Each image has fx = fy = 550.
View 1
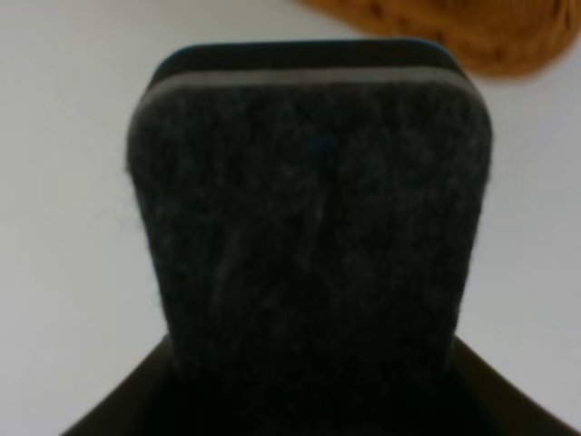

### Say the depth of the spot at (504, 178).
0.301 m from the camera.

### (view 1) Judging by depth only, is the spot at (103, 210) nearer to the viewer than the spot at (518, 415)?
nope

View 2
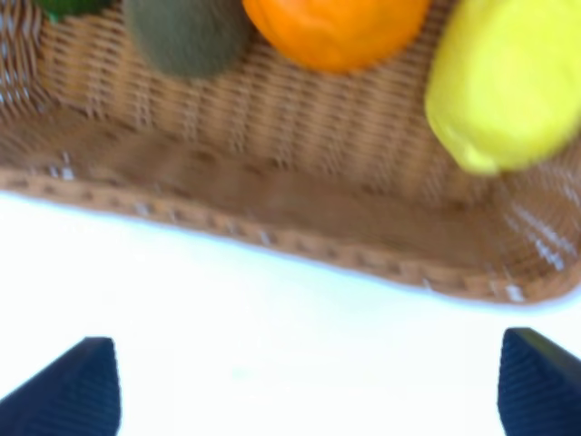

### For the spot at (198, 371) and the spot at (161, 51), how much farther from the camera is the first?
About 0.074 m.

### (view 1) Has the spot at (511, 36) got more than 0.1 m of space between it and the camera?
yep

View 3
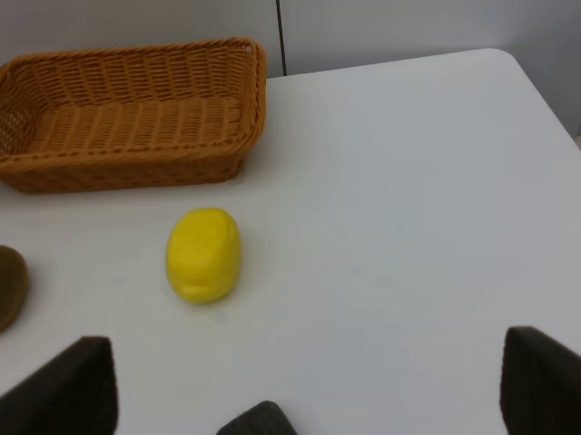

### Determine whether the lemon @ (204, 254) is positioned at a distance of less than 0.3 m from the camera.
nope

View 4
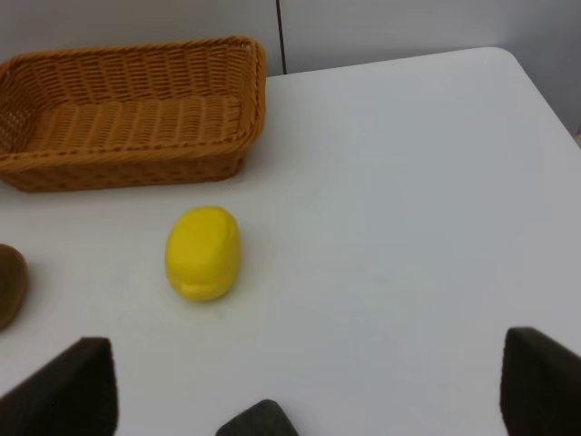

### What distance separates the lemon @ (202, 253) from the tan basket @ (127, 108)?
Somewhere around 0.308 m.

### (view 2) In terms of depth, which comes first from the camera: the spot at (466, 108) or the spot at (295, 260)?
The spot at (466, 108) sits closer.

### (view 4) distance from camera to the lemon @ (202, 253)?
It's about 0.419 m away.

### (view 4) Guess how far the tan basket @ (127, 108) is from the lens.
Approximately 0.652 m.

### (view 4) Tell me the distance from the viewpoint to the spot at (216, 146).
I'd say 0.496 m.

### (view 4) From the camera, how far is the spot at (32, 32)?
I'd say 0.646 m.

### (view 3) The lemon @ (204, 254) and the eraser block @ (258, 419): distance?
roughly 0.127 m

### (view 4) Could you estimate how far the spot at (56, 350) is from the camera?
Somewhere near 0.437 m.

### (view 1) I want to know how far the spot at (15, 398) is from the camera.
About 0.314 m from the camera.

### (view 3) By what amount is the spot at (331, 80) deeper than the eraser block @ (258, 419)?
Around 0.294 m, I think.

